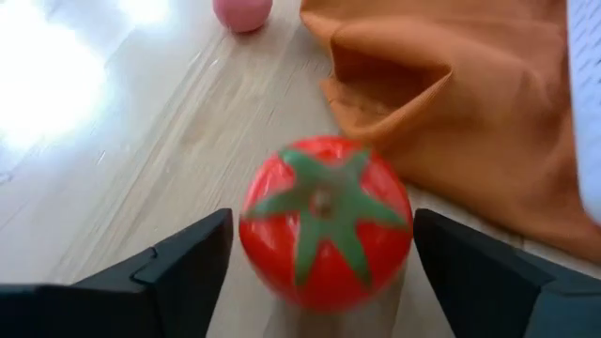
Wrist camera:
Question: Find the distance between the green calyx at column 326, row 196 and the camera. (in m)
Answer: 0.088 meters

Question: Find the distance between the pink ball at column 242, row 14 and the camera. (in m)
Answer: 0.162 meters

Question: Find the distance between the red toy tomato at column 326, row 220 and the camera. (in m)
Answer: 0.085 meters

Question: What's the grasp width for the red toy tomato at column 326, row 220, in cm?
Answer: 5.1 centimeters

